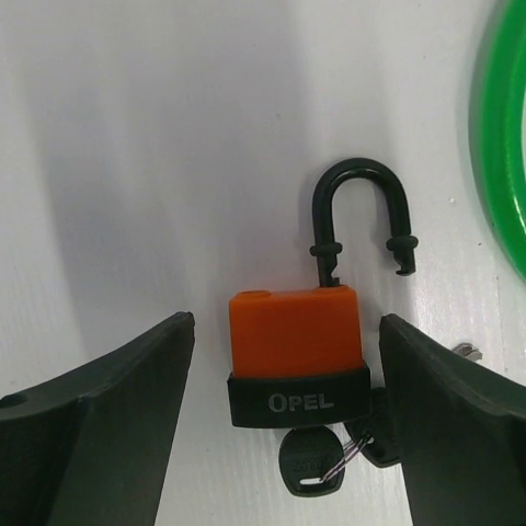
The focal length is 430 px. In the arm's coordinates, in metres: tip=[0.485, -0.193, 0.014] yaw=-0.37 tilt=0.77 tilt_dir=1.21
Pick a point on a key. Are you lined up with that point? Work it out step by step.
Key: at (310, 449)
Spot straight below the gripper: (284, 322)
Offset right in the image ≈ 0.009 m
Offset up in the image ≈ -0.040 m
Image right, in the arm's axes = (cos(yaw), sin(yaw)) = (cos(-0.37), sin(-0.37)) = (0.932, -0.362)
Image up, in the arm's axes = (-sin(yaw), cos(yaw)) = (0.362, 0.932)
Move = offset right * image right + offset up * image up = 0.009 * (0.932, -0.362) + (-0.040) * (0.362, 0.932) = (-0.006, -0.041) m
New position = tip + move = (0.485, -0.193) + (-0.006, -0.041) = (0.479, -0.234) m
Distance to move = sqrt((-0.006)^2 + (-0.041)^2) = 0.041 m
Lined up (within 0.02 m)? 0.041 >= 0.02, so no
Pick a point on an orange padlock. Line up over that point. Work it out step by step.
Orange padlock: at (300, 373)
Spot straight below the gripper: (284, 322)
Offset right in the image ≈ 0.006 m
Offset up in the image ≈ -0.012 m
Image right, in the arm's axes = (cos(yaw), sin(yaw)) = (cos(-0.37), sin(-0.37)) = (0.932, -0.362)
Image up, in the arm's axes = (-sin(yaw), cos(yaw)) = (0.362, 0.932)
Move = offset right * image right + offset up * image up = 0.006 * (0.932, -0.362) + (-0.012) * (0.362, 0.932) = (0.001, -0.013) m
New position = tip + move = (0.485, -0.193) + (0.001, -0.013) = (0.486, -0.206) m
Distance to move = sqrt(0.001^2 + (-0.013)^2) = 0.013 m
Lined up already (within 0.02 m)? 0.013 < 0.02, so yes
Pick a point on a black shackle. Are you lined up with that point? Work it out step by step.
Black shackle: at (352, 169)
Spot straight below the gripper: (284, 322)
Offset right in the image ≈ 0.023 m
Offset up in the image ≈ 0.052 m
Image right, in the arm's axes = (cos(yaw), sin(yaw)) = (cos(-0.37), sin(-0.37)) = (0.932, -0.362)
Image up, in the arm's axes = (-sin(yaw), cos(yaw)) = (0.362, 0.932)
Move = offset right * image right + offset up * image up = 0.023 * (0.932, -0.362) + 0.052 * (0.362, 0.932) = (0.040, 0.040) m
New position = tip + move = (0.485, -0.193) + (0.040, 0.040) = (0.525, -0.153) m
Distance to move = sqrt(0.040^2 + 0.040^2) = 0.057 m
Lined up (within 0.02 m)? 0.057 >= 0.02, so no
